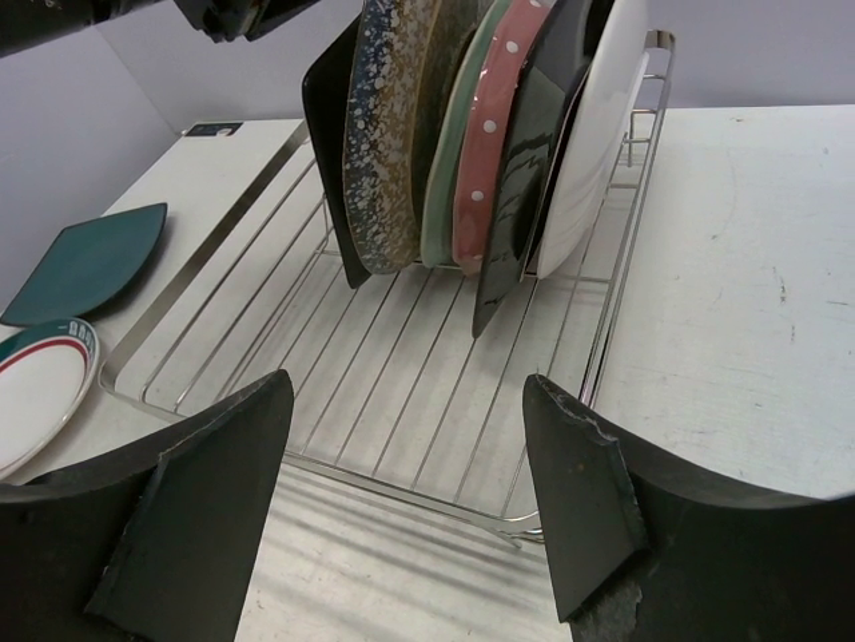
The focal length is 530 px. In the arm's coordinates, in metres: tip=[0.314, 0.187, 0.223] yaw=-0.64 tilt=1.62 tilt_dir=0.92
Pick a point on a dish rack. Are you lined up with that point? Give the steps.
Dish rack: at (408, 408)
Going straight down, the gripper lands at: (521, 592)
Offset right in the picture ≈ -0.070 m
Offset up in the picture ≈ 0.131 m
Picture right, in the arm's axes = (cos(yaw), sin(yaw)) = (cos(-0.64), sin(-0.64)) = (0.802, -0.597)
Picture up, in the arm's axes = (-sin(yaw), cos(yaw)) = (0.597, 0.802)
Move = offset right × picture right + offset up × picture up = -0.070 × (0.802, -0.597) + 0.131 × (0.597, 0.802) = (0.022, 0.147) m
Target = tip + move = (0.314, 0.187) + (0.022, 0.147) = (0.336, 0.334) m
Distance to move = √(0.022² + 0.147²) = 0.149 m
Lined up (within 0.02 m)? 0.149 ≥ 0.02, so no
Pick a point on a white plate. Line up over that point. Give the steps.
White plate: at (619, 66)
Going straight down, the gripper lands at: (521, 592)
Offset right in the picture ≈ 0.102 m
Offset up in the picture ≈ 0.191 m
Picture right, in the arm's axes = (cos(yaw), sin(yaw)) = (cos(-0.64), sin(-0.64)) = (0.802, -0.597)
Picture up, in the arm's axes = (-sin(yaw), cos(yaw)) = (0.597, 0.802)
Move = offset right × picture right + offset up × picture up = 0.102 × (0.802, -0.597) + 0.191 × (0.597, 0.802) = (0.196, 0.092) m
Target = tip + move = (0.314, 0.187) + (0.196, 0.092) = (0.510, 0.279) m
Distance to move = √(0.196² + 0.092²) = 0.217 m
Lined up already (within 0.02 m)? 0.217 ≥ 0.02, so no
